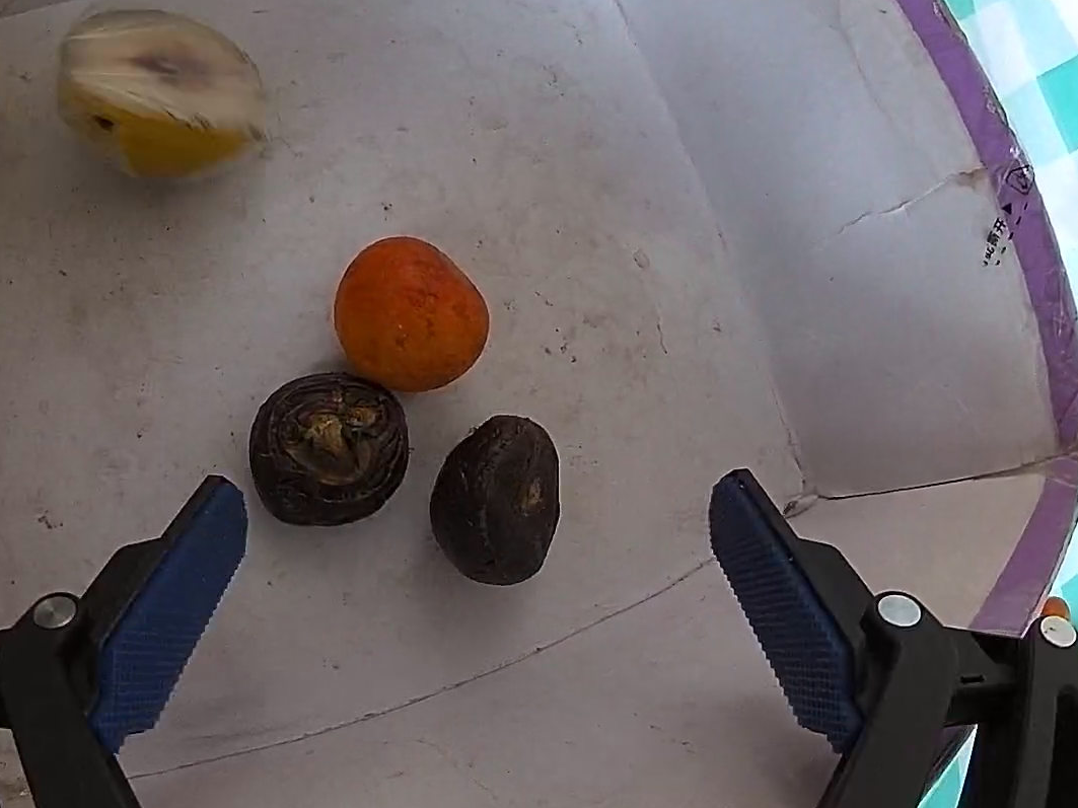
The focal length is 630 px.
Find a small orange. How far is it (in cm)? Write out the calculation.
Location: (412, 321)
Endpoints: (352, 264), (462, 373)
Apparent span = sqrt((462 - 352)^2 + (373 - 264)^2) = 155 px
True span ≈ 3.7 cm
Depth = focal length * true span / apparent span = 630 * 3.7 / 155 = 15.0 cm
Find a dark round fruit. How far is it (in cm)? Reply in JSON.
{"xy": [333, 436], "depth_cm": 13.6}
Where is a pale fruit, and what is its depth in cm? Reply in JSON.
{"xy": [158, 92], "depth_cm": 12.7}
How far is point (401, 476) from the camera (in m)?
0.15
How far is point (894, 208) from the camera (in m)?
0.16
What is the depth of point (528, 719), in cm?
12.4
